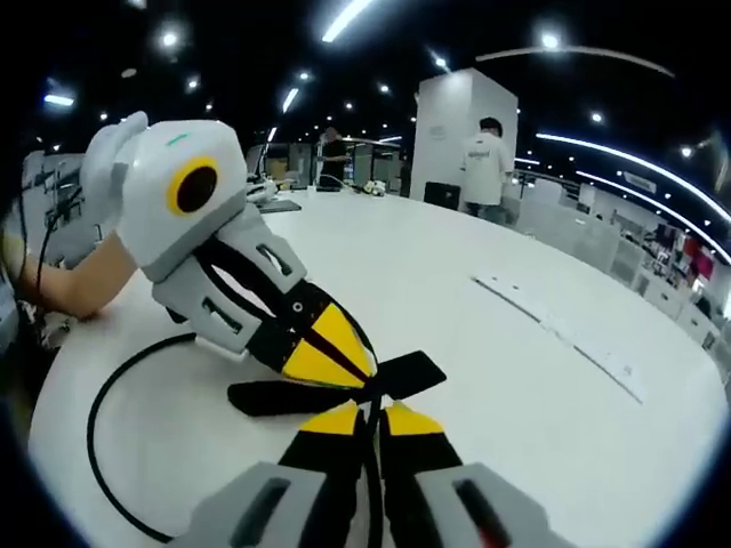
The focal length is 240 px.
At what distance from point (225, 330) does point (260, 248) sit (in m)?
0.05

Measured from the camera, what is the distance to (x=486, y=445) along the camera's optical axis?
106 millimetres

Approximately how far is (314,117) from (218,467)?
605.0cm

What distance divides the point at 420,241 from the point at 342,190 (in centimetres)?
133.4

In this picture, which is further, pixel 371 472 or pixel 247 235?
pixel 247 235

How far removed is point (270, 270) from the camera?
0.13 meters

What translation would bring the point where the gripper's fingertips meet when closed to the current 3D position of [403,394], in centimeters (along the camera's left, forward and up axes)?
(-1.1, 1.5, -1.1)

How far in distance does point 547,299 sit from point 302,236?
1.433 ft

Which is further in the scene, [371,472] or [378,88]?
[378,88]

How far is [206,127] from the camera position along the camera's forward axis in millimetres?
66

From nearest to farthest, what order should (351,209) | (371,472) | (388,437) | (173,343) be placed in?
1. (388,437)
2. (371,472)
3. (173,343)
4. (351,209)

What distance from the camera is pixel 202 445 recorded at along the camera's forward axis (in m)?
0.09

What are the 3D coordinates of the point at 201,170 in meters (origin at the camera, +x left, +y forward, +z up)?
(0.070, 0.073, 0.050)

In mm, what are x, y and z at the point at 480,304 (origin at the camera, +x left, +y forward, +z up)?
(-129, 257, -16)

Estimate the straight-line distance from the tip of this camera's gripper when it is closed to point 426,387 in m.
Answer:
0.04

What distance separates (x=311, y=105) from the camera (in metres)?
3.83

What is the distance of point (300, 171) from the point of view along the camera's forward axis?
542.8 cm

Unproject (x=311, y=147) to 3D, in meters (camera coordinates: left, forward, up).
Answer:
(1.447, 5.148, 3.583)

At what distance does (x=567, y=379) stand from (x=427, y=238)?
16.31 inches

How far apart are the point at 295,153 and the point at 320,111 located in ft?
4.62

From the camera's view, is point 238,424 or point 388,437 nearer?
point 388,437

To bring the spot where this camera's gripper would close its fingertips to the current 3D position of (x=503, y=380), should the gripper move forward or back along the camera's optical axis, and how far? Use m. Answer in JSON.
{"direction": "forward", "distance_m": 0.024}

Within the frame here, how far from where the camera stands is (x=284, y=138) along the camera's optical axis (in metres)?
4.98

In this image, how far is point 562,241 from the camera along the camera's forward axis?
2.251 ft

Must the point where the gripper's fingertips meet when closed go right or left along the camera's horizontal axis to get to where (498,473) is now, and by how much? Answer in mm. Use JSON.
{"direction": "right", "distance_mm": 59}

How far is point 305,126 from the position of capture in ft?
15.98

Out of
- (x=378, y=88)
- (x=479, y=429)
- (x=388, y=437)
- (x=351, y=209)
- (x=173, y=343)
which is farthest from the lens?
(x=378, y=88)
